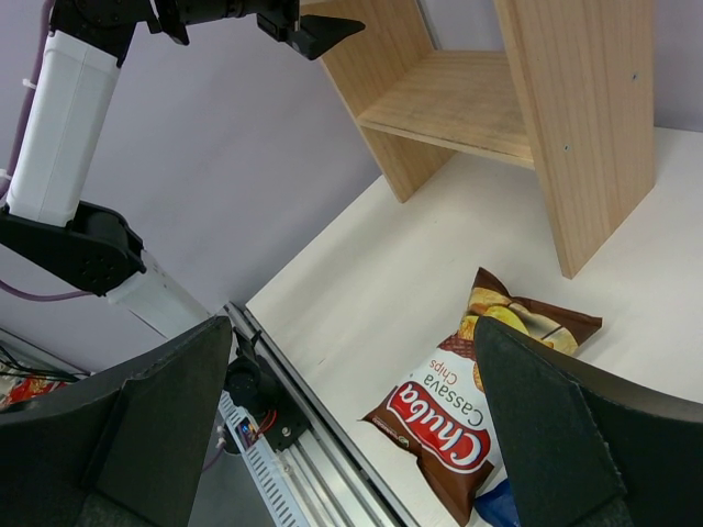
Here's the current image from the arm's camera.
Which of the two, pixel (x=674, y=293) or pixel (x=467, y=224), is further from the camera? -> Pixel (x=467, y=224)
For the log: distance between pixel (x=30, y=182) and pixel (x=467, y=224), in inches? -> 24.7 inches
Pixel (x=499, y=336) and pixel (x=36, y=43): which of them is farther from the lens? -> Pixel (x=36, y=43)
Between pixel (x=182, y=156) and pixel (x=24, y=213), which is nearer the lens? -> Pixel (x=24, y=213)
